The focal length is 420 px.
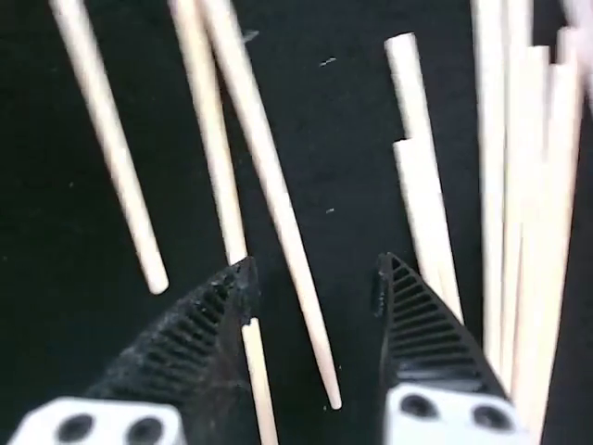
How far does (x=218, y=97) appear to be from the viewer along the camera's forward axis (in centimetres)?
13.5

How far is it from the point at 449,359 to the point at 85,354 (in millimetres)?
116

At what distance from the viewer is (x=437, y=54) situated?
0.141 metres

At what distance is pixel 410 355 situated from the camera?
0.090m

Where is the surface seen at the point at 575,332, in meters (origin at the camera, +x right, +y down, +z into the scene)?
(0.109, 0.044, 0.160)

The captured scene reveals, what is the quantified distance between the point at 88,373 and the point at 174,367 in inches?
2.80

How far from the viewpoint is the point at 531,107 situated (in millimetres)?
146

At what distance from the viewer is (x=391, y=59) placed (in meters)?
0.140

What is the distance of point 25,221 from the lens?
0.437ft

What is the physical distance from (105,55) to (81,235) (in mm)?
57

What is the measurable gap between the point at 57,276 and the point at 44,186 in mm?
29

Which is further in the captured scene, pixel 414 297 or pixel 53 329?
pixel 53 329

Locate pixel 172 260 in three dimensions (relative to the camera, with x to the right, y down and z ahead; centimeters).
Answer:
(-3.9, 1.4, 14.0)

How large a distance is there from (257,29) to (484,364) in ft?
0.372

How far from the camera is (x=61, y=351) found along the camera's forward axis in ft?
0.459

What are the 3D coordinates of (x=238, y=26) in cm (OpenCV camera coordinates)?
(-1.7, -6.0, 13.3)

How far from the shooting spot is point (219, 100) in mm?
135

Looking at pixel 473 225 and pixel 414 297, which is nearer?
pixel 414 297

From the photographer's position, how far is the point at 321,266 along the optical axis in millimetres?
146

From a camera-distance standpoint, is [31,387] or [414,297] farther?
[31,387]

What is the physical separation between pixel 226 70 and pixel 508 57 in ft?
0.310
